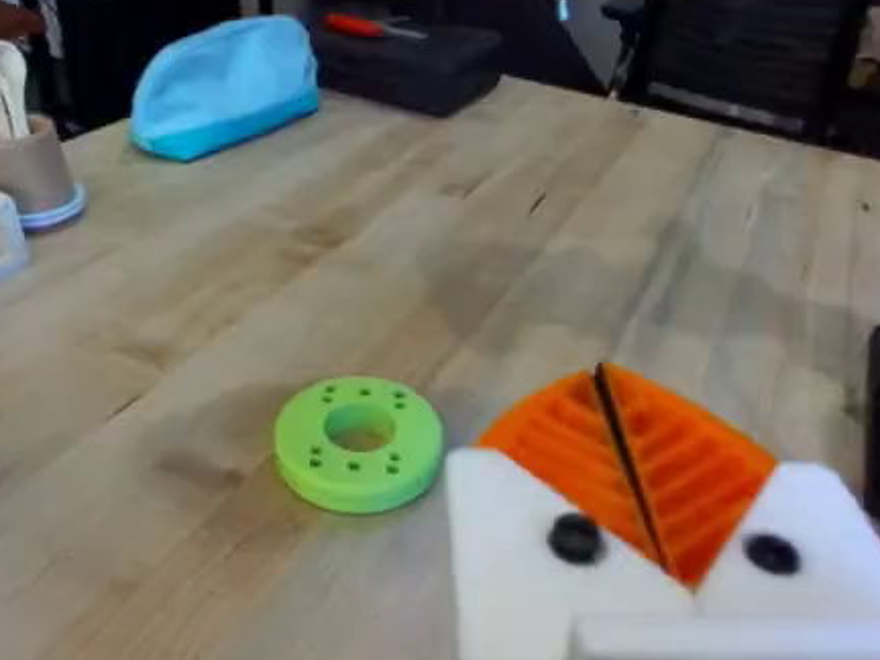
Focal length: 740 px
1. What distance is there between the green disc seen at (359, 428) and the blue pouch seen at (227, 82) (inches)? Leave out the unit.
17
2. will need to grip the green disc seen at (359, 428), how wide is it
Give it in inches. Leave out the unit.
3
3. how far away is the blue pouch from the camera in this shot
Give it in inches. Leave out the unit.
28
